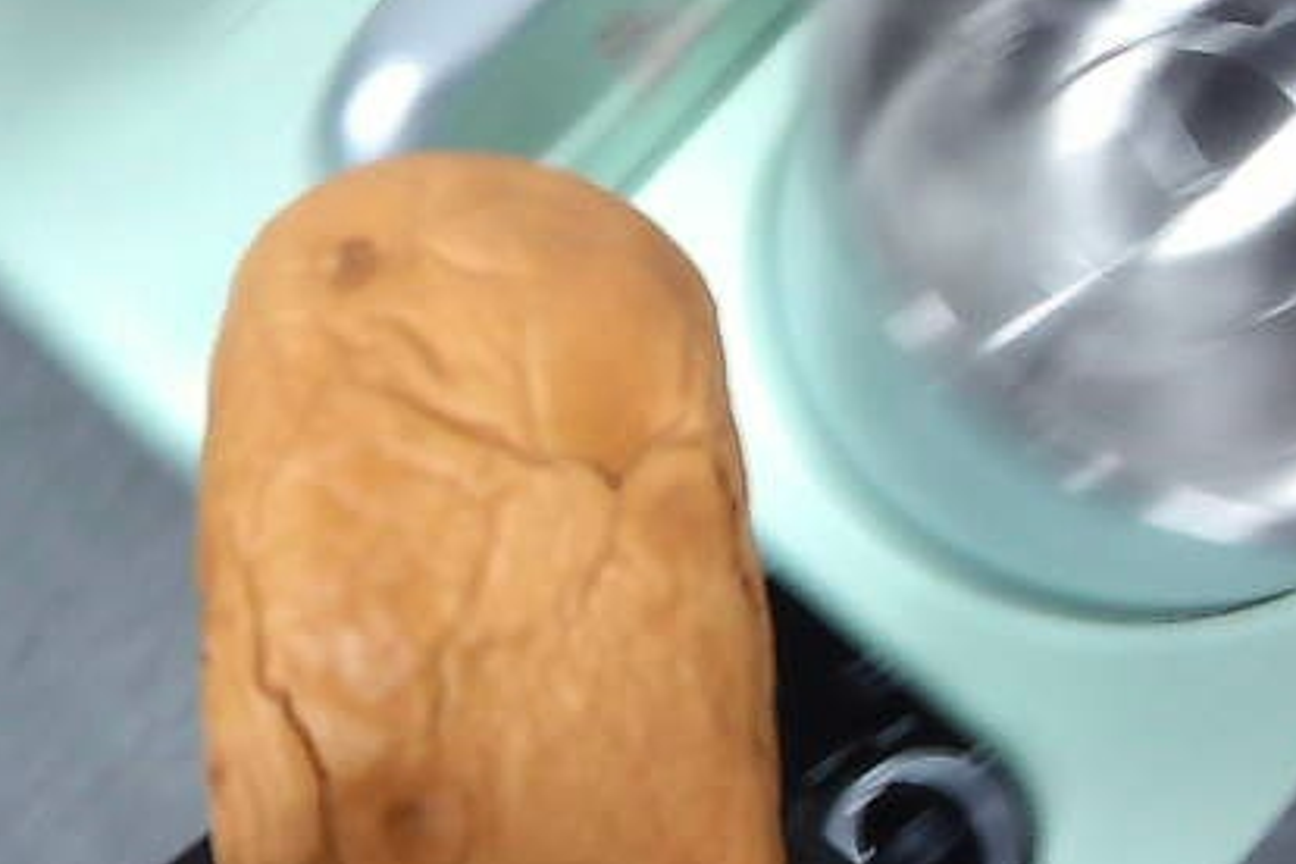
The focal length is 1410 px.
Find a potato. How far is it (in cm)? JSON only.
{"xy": [493, 693], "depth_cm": 9.9}
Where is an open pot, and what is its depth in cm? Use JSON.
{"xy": [1181, 195], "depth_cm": 26.9}
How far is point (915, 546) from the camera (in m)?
0.278
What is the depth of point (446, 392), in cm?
10.6
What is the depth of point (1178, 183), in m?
0.269
